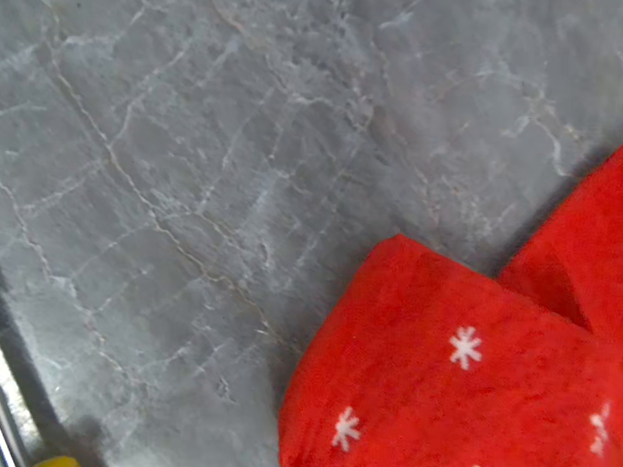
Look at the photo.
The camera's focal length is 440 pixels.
1. Less than 70mm from the camera: is that where the surface at <53, 164> is? Yes or no?
No
2. the depth at the snowflake sock at <485, 402>? A rough figure will do.
I'd say 130mm.
3. From this vantage point, how far off is the surface at <234, 65>? A rough figure will do.
I'd say 131mm.
4. What depth does the camera see the surface at <368, 454> at? A rough figure will do.
Approximately 124mm.
5. The snowflake sock at <485, 402> and the surface at <517, 124>: distance? A rough figure will do.
90mm or so.
6. Checking: how far is the surface at <517, 124> from my camera right now? A rough figure will do.
Depth: 162mm.
7. Is it the surface at <161, 0> or the surface at <604, 317> that's farther from the camera?
The farther one is the surface at <604, 317>.
8. Based on this photo, what's the distance between the surface at <368, 454> and the surface at <161, 0>? A rough figure will do.
Just about 136mm.
